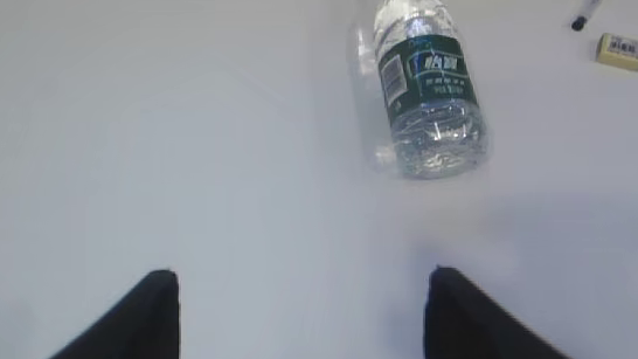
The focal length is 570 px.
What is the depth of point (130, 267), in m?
0.385
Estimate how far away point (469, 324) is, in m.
0.093
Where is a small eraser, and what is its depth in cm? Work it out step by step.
Pixel: (621, 52)
Edge pixels: (618, 67), (625, 37)
Size in pixels = √((625 - 618)² + (67 - 37)²) = 31 px
Actual size ≈ 2.3 cm
Distance from the camera = focal length · actual size / size in pixels = 570 · 2.3 / 31 = 42.3 cm
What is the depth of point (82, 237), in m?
0.396
